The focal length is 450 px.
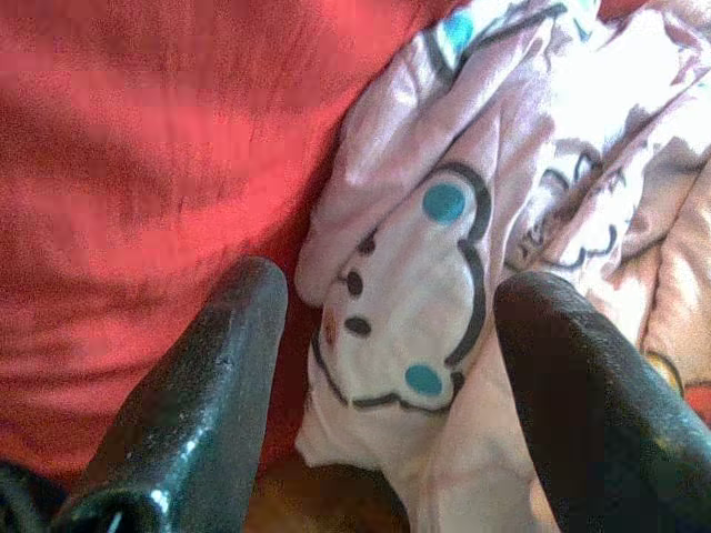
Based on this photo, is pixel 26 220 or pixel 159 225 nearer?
pixel 26 220

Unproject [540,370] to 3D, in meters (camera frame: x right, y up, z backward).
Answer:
(0.034, -0.020, -0.083)

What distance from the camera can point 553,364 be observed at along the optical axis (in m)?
0.078

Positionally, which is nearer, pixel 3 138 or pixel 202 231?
pixel 3 138

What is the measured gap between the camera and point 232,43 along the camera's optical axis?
0.143 meters

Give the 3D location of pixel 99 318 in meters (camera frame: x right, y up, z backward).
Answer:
(-0.136, -0.028, -0.235)

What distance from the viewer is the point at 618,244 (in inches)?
11.57

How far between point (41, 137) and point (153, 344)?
0.195 metres

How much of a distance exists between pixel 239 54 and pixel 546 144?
0.212 meters

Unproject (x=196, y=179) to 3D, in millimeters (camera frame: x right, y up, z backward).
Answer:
(-70, 37, -194)

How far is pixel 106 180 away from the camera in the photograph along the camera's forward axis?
0.156 meters

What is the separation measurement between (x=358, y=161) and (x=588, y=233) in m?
0.158

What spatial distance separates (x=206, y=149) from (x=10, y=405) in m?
0.209

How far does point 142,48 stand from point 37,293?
122 mm

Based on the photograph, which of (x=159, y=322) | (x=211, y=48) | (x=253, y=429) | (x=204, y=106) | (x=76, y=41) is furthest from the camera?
(x=159, y=322)

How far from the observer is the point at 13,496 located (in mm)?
317

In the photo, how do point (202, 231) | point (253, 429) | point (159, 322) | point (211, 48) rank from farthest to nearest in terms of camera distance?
point (159, 322)
point (202, 231)
point (211, 48)
point (253, 429)

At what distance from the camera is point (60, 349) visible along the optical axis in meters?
0.235

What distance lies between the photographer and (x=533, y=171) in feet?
0.947

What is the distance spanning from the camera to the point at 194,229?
22.8 centimetres

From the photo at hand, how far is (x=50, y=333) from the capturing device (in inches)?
8.63

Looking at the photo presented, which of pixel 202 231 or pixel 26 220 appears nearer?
pixel 26 220

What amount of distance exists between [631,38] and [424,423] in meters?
0.345
